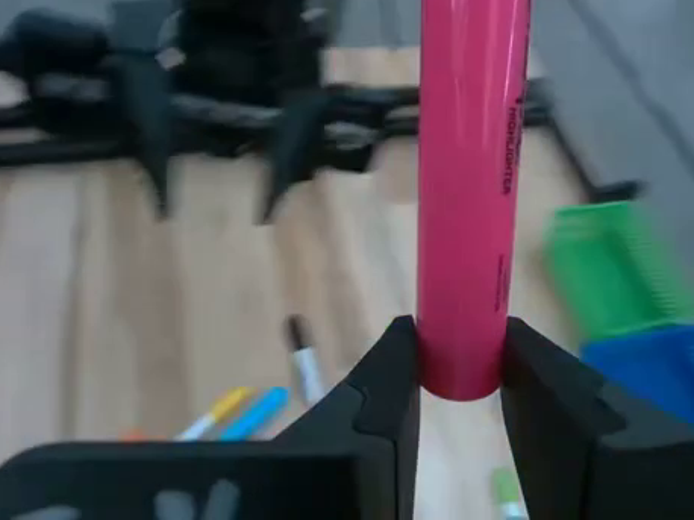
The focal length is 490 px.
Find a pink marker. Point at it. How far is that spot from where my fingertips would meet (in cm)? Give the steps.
Where the fingertips would meet: pixel (458, 334), depth ≈ 10.9 cm
Pink marker: pixel (475, 3), depth ≈ 7.4 cm
Forward = object depth - fingertip depth = 7.4 - 10.9 = -3.5 cm
Right of the fingertips ≈ -0.1 cm
Down from the fingertips ≈ -5.6 cm
Total distance = sqrt(forward^2 + right^2 + down^2) = sqrt((-3.5)^2 + (-0.1)^2 + (-5.6)^2) = 6.6 cm
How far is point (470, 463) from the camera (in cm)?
44.4
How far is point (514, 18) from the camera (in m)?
0.08
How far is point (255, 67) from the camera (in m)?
0.26
